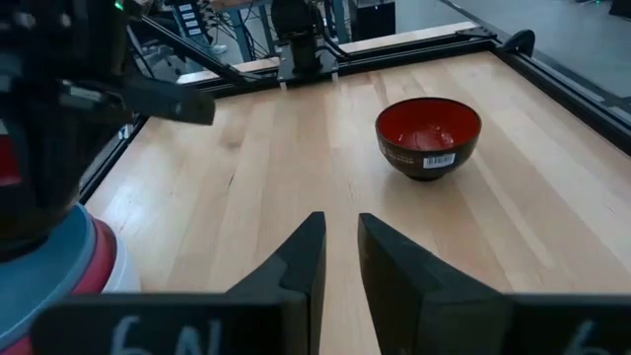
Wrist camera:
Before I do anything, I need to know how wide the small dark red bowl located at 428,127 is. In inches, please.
Looks like 3.9 in.
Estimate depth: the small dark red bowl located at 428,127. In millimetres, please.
It's about 404 mm away.
